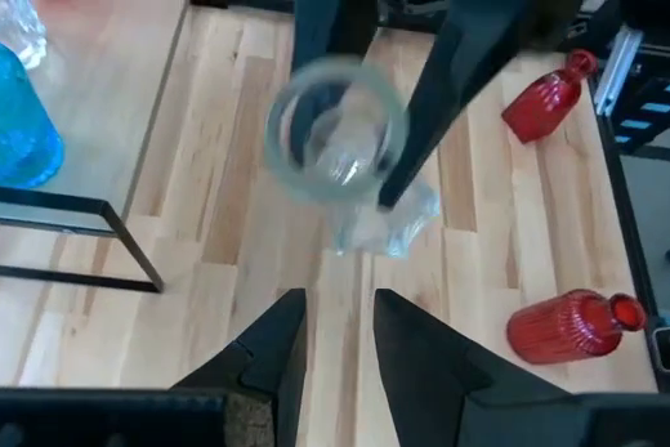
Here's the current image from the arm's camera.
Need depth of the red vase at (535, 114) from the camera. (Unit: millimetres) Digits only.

504

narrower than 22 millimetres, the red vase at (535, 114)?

no

